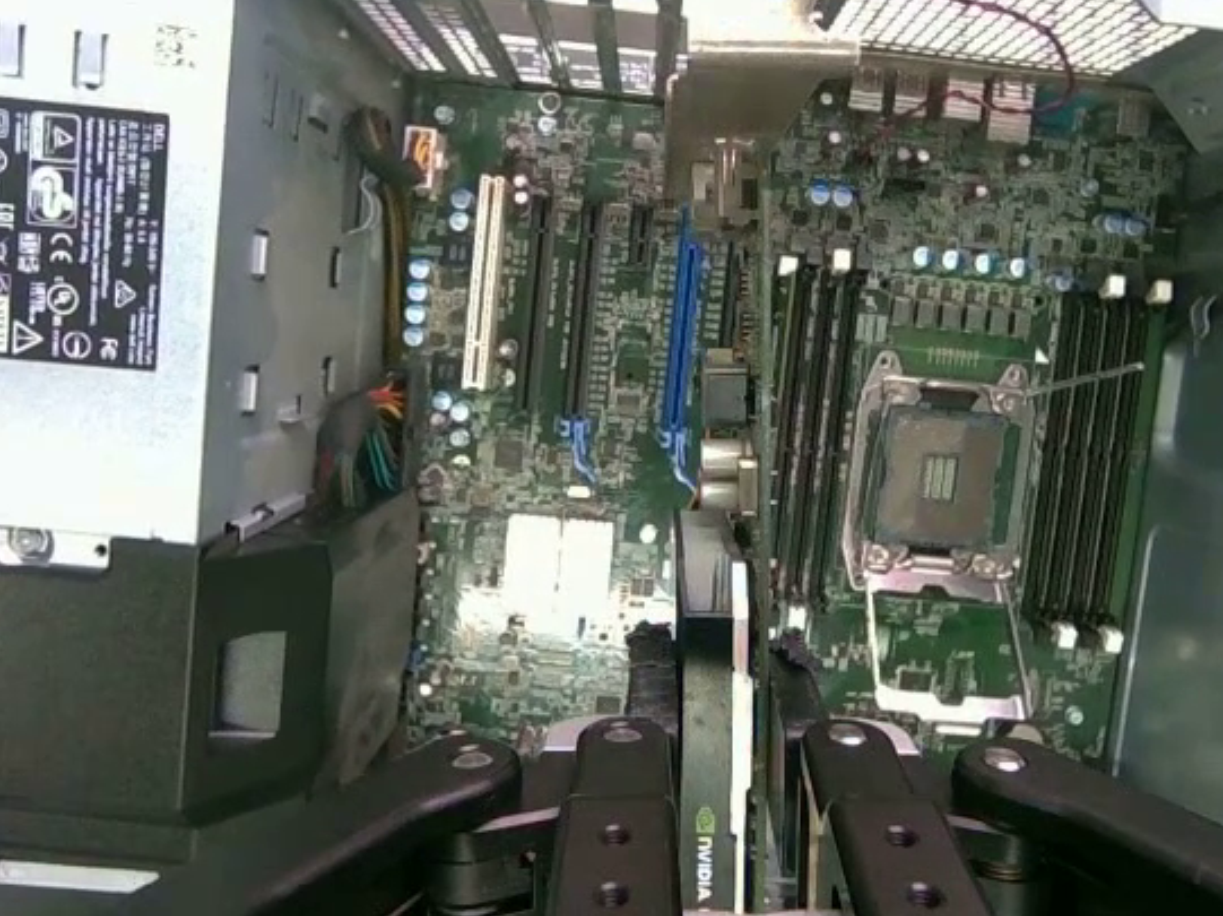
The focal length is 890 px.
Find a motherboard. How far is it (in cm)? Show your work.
Position in the image: (961, 254)
Endpoints: (431, 406), (1147, 417)
Span in pixels = √((1147 - 431)² + (417 - 406)²) = 716 px
Real span ≈ 30.3 cm
Distance = focal length × real span / span in pixels = 890 × 30.3 / 716 = 37.7 cm
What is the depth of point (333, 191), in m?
0.299
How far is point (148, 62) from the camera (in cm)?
21.8
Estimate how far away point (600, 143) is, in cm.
36.5
